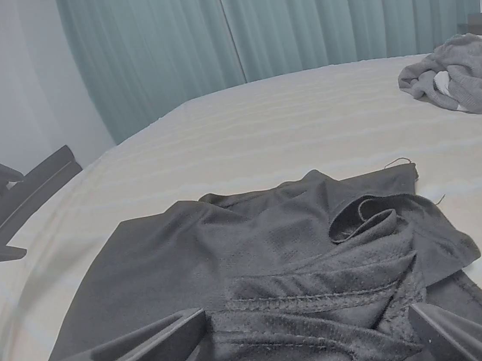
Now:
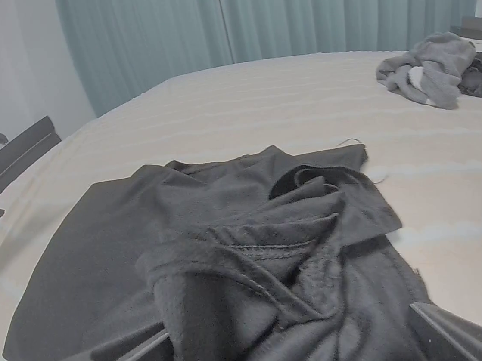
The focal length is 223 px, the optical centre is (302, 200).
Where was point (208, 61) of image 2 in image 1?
[221, 80]
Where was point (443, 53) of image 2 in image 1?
[467, 55]
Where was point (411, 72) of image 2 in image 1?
[436, 77]
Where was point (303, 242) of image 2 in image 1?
[385, 286]
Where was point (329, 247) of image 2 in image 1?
[413, 289]
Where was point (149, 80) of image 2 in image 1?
[163, 104]
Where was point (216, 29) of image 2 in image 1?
[226, 49]
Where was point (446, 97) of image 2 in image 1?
[478, 101]
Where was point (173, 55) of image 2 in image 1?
[185, 78]
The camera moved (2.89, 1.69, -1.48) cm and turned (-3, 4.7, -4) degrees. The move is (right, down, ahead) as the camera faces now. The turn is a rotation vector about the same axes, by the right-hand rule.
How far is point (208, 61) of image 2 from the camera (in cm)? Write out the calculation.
Match in image 1: (221, 80)
Lens distortion: too large to triangulate
Depth ≈ 138.3 cm
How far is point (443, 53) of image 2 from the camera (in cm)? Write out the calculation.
Match in image 1: (467, 55)
Lens distortion: too large to triangulate
Depth ≈ 31.2 cm
